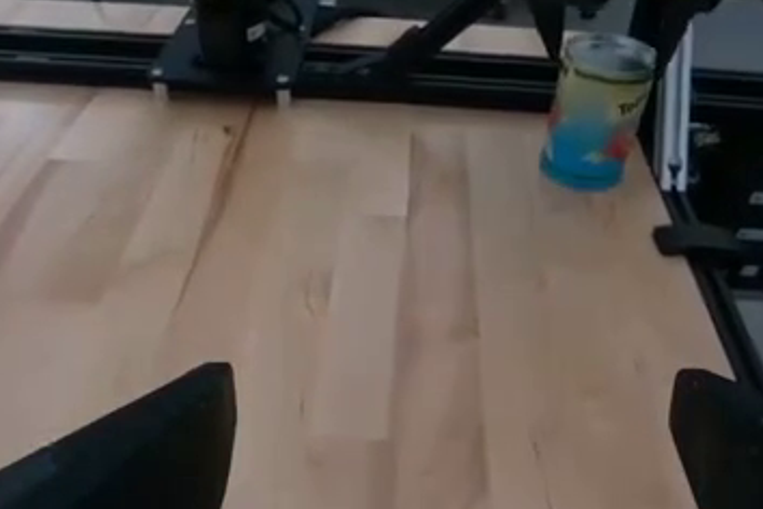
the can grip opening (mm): 63
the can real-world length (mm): 113
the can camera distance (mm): 488
